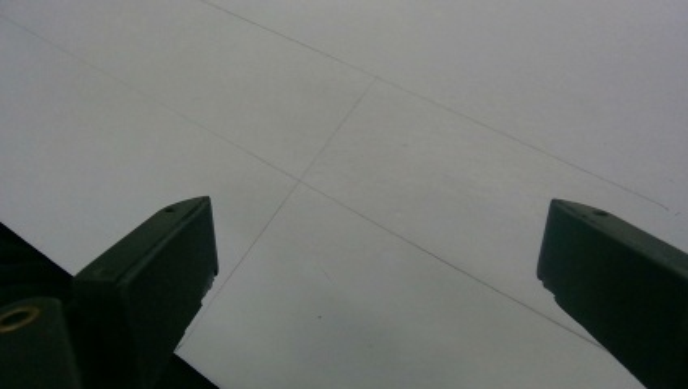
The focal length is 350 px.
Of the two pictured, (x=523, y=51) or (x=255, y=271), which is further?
(x=523, y=51)

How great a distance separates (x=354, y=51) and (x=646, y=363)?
234 millimetres

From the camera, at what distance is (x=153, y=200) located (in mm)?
205

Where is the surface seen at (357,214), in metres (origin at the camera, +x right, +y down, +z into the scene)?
(0.008, 0.012, 0.201)

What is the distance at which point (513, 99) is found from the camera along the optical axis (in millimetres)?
233

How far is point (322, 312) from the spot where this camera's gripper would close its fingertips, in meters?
0.09

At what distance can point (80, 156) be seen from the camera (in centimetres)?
21.8

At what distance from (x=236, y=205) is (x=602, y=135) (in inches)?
9.06

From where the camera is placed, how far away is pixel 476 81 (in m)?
0.24

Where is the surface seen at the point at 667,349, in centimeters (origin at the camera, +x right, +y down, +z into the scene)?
(6.0, 2.9, 6.5)

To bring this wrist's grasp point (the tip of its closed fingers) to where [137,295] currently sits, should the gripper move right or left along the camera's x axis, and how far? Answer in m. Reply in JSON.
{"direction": "left", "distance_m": 0.044}

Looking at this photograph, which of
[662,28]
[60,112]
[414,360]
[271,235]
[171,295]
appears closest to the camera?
[171,295]

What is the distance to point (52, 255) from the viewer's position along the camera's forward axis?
0.19 m

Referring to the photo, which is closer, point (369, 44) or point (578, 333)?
point (578, 333)

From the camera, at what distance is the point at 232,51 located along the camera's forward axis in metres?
0.25

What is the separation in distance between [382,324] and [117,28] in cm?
28.3

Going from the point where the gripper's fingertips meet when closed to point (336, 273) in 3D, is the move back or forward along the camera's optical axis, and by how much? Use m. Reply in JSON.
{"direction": "forward", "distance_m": 0.075}

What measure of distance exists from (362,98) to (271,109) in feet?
0.20

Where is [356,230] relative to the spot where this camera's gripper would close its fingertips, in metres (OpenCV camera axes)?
(-0.002, 0.014, 0.084)

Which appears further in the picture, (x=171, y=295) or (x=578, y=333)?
(x=578, y=333)

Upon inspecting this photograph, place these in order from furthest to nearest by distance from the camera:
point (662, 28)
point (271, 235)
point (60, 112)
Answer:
point (662, 28) → point (60, 112) → point (271, 235)

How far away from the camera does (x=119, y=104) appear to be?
235mm

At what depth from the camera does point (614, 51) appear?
0.819 ft

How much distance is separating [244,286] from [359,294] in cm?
6.0

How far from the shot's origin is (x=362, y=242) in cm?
19.4

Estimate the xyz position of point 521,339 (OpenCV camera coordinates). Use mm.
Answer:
(88, 72, 173)
